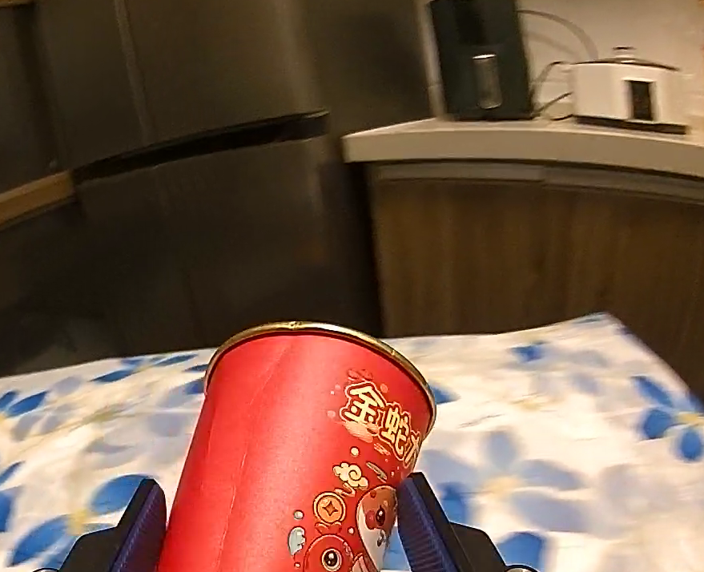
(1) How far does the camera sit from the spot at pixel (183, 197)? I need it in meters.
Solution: 0.917 m.
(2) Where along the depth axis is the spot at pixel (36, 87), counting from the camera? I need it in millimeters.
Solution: 1042 mm.
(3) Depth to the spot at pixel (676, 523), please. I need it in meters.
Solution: 0.206 m.
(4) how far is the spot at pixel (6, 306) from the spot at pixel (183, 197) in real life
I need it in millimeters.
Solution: 571 mm.
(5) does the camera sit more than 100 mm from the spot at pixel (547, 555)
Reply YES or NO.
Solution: YES.
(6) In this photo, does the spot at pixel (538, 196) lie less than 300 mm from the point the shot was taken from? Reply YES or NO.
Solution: NO.
